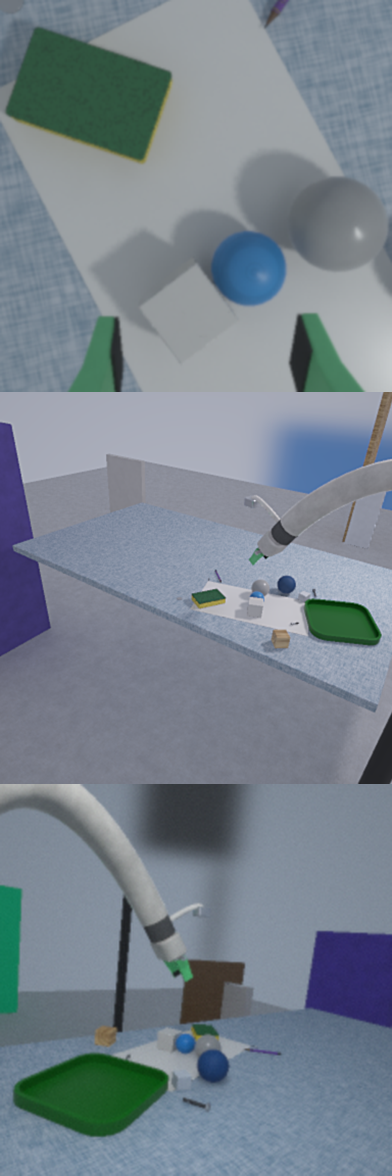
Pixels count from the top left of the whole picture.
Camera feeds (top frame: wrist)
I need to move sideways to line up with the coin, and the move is 13.2 cm to the left.
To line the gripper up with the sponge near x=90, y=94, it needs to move 6.8 cm to the left.
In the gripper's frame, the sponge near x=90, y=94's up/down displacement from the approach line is 1.4 cm up.
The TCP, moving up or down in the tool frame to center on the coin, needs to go 6.5 cm up.
